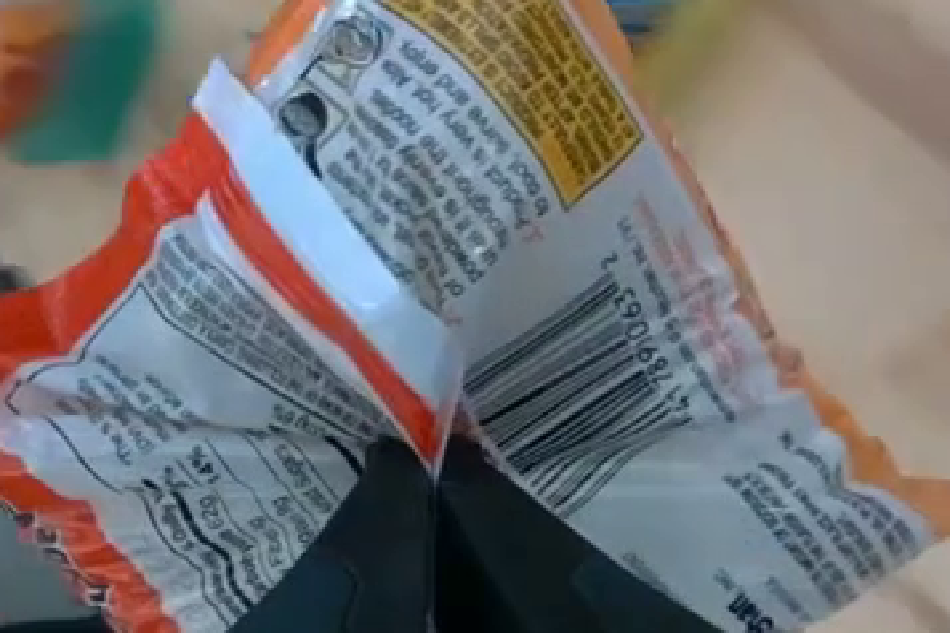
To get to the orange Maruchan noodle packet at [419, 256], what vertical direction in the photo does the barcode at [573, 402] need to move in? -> up
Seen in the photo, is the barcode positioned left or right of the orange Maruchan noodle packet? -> right
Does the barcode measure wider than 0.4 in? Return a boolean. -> true
